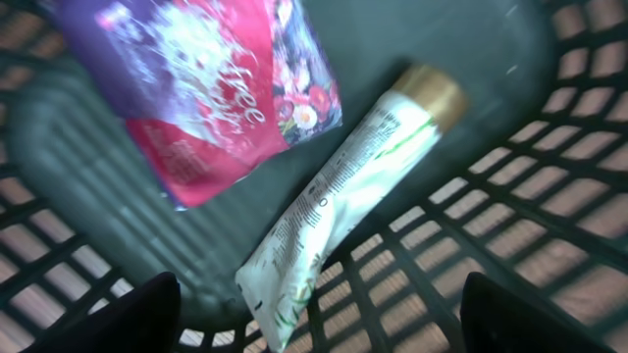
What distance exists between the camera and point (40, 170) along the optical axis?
0.226 meters

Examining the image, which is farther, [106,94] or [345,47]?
[345,47]

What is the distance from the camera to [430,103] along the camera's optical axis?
0.194 meters

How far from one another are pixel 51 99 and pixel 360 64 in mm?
216

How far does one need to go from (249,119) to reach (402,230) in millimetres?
131

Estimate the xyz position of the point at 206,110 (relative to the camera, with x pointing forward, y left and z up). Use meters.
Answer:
(0.169, 0.057, 0.036)

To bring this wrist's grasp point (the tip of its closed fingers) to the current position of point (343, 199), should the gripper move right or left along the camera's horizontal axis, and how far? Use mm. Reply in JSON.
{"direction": "right", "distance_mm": 20}

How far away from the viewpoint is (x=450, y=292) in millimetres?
167

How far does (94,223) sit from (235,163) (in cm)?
13.6

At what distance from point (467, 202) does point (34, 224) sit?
28.7cm

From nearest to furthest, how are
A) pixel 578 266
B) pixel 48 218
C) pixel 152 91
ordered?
pixel 578 266 < pixel 152 91 < pixel 48 218

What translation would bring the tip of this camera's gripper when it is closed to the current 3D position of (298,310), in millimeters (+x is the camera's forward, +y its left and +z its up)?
(117, 10, -54)

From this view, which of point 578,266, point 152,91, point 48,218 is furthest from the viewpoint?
point 48,218

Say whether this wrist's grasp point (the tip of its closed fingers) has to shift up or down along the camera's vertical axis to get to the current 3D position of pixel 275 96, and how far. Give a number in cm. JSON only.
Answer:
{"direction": "up", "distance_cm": 7.8}

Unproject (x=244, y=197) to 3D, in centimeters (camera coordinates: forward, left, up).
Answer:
(24.6, 5.4, -1.5)

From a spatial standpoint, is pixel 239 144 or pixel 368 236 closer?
pixel 239 144

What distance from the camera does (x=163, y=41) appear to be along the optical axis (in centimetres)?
15.4

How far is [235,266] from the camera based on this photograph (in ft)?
0.850

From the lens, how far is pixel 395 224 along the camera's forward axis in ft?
0.774

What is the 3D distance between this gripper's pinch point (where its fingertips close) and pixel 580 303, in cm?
11.4

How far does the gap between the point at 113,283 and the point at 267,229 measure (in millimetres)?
117

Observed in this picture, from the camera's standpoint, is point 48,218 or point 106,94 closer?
point 106,94

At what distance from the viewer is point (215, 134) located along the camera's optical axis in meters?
0.176

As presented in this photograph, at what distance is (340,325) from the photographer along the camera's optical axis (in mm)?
199

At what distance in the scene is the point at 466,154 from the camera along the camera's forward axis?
0.243 meters

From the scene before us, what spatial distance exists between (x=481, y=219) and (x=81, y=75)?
278 millimetres

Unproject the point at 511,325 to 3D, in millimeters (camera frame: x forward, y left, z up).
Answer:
(70, -44, -33)
